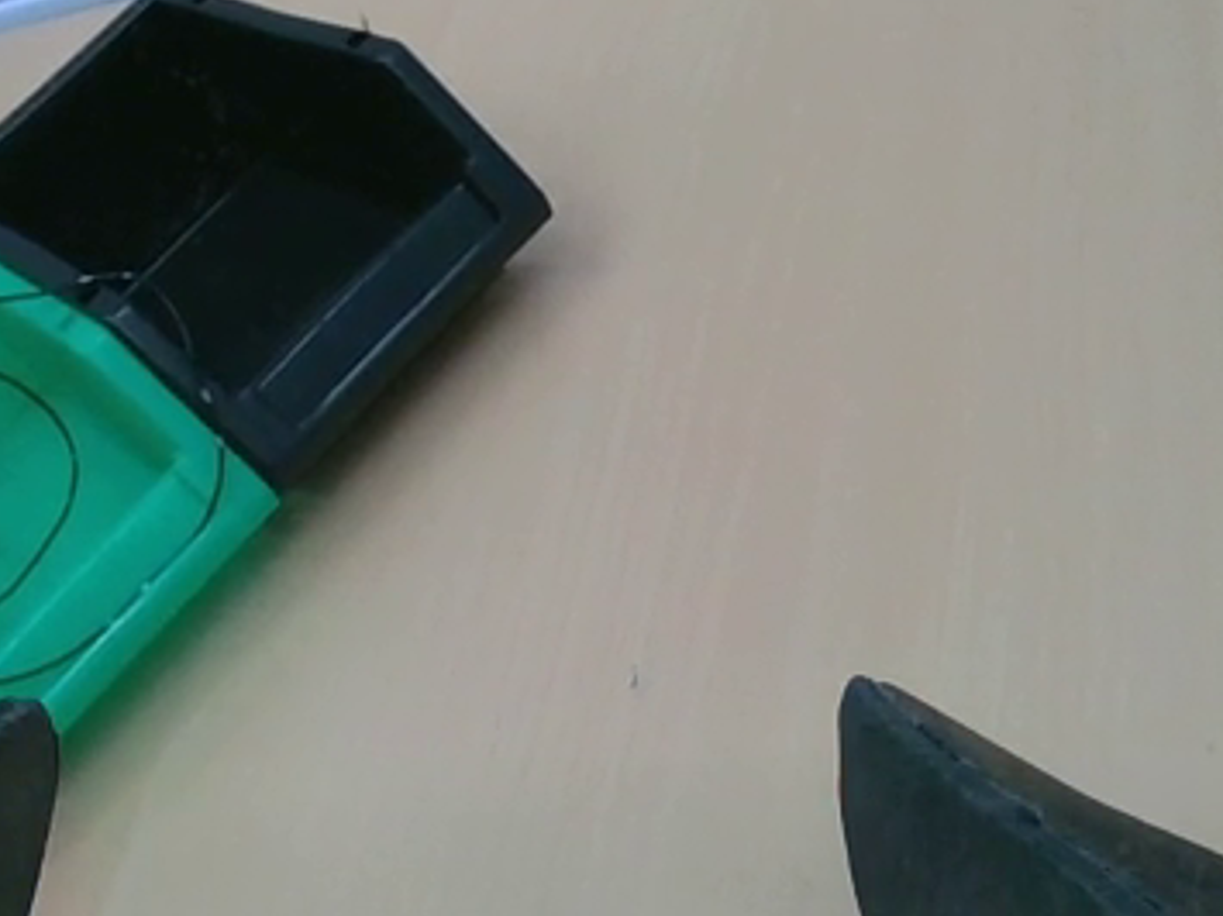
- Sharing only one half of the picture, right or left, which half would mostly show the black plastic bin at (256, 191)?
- Left
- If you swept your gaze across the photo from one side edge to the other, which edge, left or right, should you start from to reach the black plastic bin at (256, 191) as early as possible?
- Left
